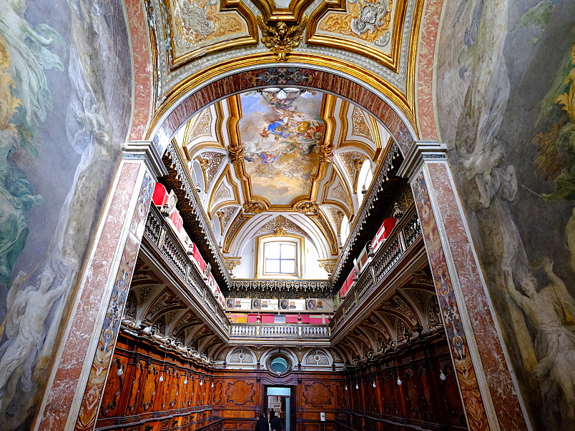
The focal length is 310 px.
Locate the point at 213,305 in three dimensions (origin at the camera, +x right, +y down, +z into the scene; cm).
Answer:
(-298, 362, 1231)

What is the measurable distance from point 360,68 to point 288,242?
13.3m

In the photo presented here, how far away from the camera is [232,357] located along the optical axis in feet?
52.6

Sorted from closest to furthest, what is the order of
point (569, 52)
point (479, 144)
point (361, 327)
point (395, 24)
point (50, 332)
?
point (569, 52), point (50, 332), point (479, 144), point (395, 24), point (361, 327)

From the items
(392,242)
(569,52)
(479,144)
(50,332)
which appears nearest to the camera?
(569,52)

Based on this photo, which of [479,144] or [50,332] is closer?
[50,332]

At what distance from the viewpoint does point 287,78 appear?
7.56m

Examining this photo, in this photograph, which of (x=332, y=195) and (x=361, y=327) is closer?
(x=361, y=327)

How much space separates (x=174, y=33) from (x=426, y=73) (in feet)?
17.4

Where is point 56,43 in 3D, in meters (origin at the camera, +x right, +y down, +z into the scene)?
(-2.92, -2.16, 3.85)

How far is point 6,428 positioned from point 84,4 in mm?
5536

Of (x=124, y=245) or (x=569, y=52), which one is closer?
(x=569, y=52)

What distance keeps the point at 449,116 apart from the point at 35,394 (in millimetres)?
7408

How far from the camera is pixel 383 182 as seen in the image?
28.9ft

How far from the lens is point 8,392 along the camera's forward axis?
3075mm

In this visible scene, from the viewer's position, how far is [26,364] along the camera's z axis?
3.34 metres

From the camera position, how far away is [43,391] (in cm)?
363

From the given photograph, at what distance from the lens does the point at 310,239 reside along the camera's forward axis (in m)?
18.9

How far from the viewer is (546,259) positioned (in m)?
3.31

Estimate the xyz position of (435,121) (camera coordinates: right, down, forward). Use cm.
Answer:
(280, -178, 623)

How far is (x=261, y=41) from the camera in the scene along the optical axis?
7.17 m

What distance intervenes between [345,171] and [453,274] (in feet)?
29.7

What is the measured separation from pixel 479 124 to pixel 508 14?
1.33 m
